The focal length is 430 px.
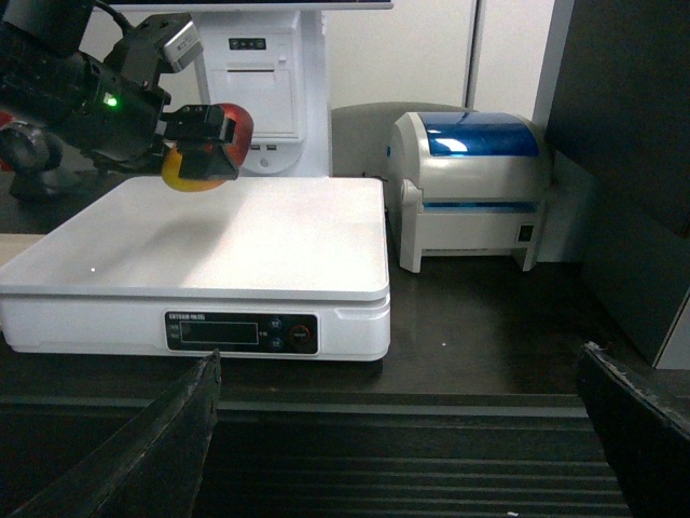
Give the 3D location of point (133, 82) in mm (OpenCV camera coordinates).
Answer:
(-153, -130, 300)

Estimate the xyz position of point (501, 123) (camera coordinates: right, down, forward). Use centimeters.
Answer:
(17.9, -17.5, 52.3)

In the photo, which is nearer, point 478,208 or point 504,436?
point 504,436

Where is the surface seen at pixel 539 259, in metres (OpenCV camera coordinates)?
(0.241, -0.012, 0.564)

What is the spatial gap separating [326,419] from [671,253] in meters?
0.333

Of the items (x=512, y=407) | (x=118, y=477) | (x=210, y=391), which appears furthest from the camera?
(x=512, y=407)

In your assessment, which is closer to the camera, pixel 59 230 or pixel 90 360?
pixel 90 360

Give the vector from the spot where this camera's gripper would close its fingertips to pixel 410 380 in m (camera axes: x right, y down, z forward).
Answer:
(0.042, 0.078, 0.291)

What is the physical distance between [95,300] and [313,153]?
38.7 cm

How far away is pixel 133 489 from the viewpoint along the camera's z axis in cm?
7.0

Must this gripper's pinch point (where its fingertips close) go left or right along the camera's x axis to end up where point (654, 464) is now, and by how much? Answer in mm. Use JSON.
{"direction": "right", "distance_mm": 43}

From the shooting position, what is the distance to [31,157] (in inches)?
28.69

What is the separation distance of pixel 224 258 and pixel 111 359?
14.3 cm

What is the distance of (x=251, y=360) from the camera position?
406 millimetres

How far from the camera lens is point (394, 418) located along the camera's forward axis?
39.5cm

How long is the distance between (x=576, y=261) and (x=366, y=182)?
0.965 feet

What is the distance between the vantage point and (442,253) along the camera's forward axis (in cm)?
54.2

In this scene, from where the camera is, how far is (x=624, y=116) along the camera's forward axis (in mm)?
349

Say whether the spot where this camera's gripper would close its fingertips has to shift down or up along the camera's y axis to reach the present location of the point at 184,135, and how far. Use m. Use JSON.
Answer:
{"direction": "up", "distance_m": 0.119}

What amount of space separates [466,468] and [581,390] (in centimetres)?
37.8

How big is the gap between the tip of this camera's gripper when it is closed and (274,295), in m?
0.269

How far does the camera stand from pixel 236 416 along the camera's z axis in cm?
39.1

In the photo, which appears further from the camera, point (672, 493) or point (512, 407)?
point (512, 407)

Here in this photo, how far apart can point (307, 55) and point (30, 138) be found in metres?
0.496

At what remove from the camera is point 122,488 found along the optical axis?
0.221 feet

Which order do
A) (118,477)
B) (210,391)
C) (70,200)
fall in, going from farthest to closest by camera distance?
(70,200) > (210,391) > (118,477)

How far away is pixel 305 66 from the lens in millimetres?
583
